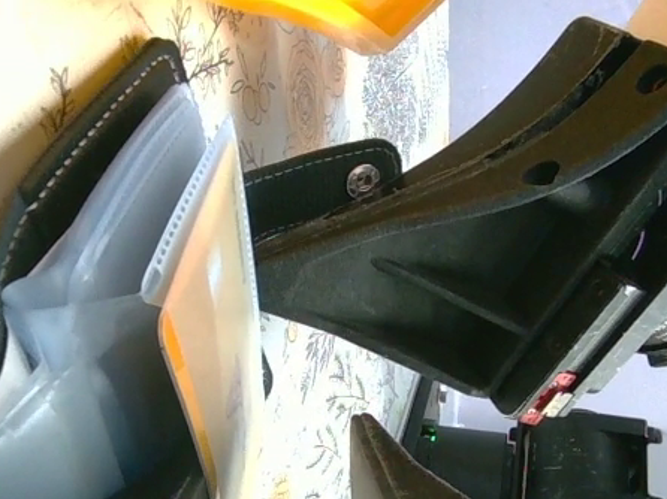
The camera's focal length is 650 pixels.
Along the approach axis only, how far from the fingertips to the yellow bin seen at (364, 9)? 8.1 centimeters
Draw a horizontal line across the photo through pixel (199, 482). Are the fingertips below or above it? above
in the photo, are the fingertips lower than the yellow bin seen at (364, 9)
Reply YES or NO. YES
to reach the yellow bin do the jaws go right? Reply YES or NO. YES
